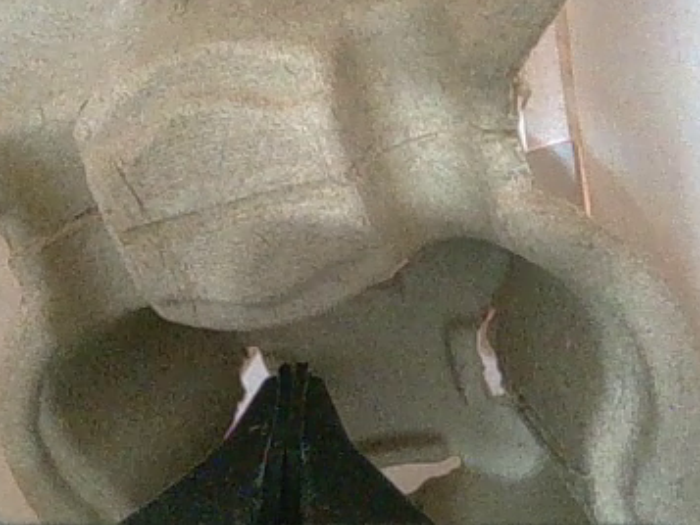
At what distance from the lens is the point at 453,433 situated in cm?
14.6

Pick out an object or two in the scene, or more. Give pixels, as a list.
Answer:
- moulded-pulp tray (246, 189)

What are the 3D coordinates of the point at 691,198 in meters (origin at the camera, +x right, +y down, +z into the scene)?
(0.079, -0.015, 0.179)

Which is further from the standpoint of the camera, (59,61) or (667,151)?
(667,151)

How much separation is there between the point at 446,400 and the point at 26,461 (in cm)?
7.4

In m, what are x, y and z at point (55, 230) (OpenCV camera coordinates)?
(-0.045, -0.005, 0.116)

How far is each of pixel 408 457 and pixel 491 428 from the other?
1.7cm

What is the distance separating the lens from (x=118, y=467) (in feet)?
0.42

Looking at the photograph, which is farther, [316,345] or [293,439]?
[316,345]

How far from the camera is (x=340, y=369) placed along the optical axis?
0.14 metres

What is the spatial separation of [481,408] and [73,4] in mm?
98

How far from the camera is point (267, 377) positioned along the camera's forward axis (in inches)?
5.72

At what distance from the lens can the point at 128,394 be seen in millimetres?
130

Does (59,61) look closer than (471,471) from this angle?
Yes

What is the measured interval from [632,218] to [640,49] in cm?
4.0

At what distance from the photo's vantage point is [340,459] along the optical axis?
3.89 inches

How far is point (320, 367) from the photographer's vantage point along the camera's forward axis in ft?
0.47

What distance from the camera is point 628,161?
0.595 ft
